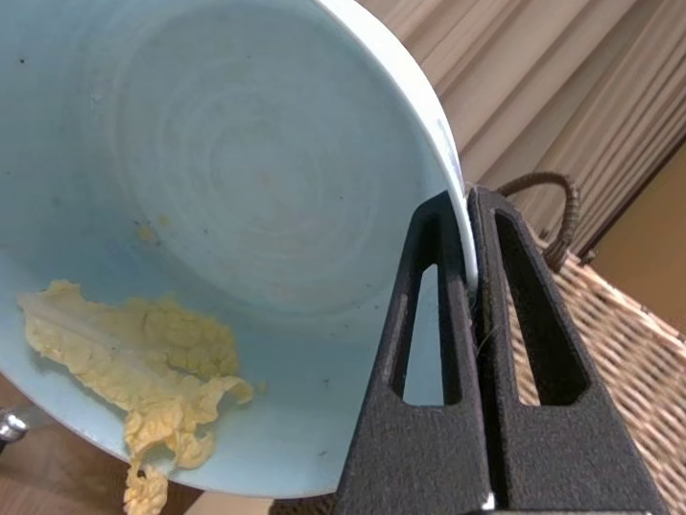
Of the woven handled basket at pixel (661, 386) and the spot at (154, 183), nearest the camera position is the spot at (154, 183).
Looking through the camera, the spot at (80, 396) is about 177mm away.
The dish at pixel (181, 175) has a depth from the camera of 186mm.
In this photo, of the spot at (16, 96) and the spot at (215, 173), the more distant one is the spot at (215, 173).
